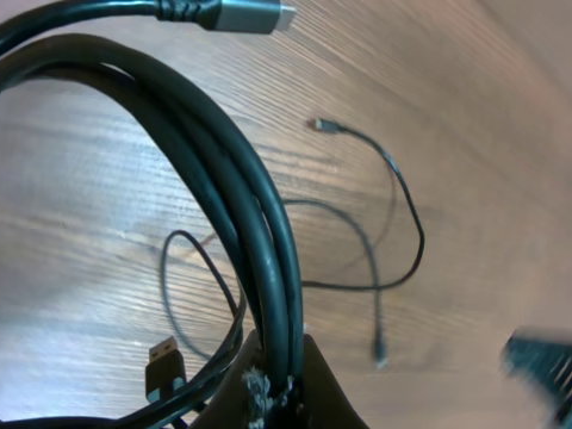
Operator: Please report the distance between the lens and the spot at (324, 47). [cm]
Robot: The camera is 36.4 cm from the spot at (324, 47).
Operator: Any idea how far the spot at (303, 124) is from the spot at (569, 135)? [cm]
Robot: They're about 50.6 cm apart.
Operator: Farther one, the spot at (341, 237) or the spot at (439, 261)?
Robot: My answer is the spot at (439, 261).
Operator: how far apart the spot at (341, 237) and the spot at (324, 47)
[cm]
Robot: Estimated: 18.7 cm.
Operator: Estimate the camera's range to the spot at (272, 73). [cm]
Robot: Roughly 34.0 cm.
